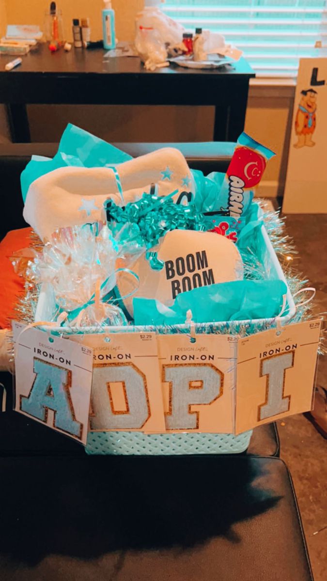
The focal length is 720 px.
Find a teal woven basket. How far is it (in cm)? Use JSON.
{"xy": [165, 444], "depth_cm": 115.4}
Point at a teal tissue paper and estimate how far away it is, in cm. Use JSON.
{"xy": [215, 303], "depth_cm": 103.8}
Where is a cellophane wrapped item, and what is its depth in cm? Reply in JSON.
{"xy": [81, 275], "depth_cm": 108.6}
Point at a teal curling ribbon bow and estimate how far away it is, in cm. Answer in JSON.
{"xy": [152, 222], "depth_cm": 113.5}
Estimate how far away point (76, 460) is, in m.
1.220
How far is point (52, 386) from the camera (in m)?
1.049
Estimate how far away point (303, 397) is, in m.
1.079
